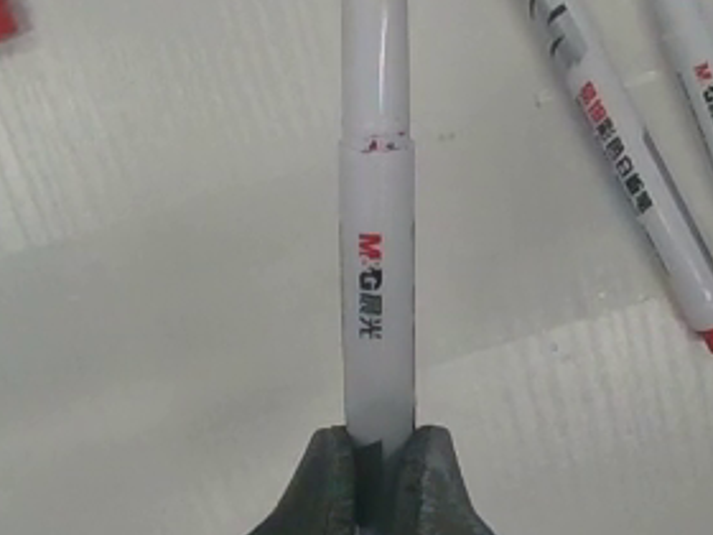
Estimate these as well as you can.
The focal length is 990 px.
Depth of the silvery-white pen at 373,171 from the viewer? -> About 12.4cm.
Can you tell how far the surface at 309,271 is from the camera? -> About 21.0cm.
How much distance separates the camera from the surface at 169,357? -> About 21.2cm.
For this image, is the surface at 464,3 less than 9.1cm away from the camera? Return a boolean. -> False
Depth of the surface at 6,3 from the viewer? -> About 19.1cm.
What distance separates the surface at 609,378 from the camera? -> About 21.9cm.
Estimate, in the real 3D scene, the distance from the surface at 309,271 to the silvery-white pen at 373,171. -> About 8.8cm.
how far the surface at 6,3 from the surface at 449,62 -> About 8.5cm.
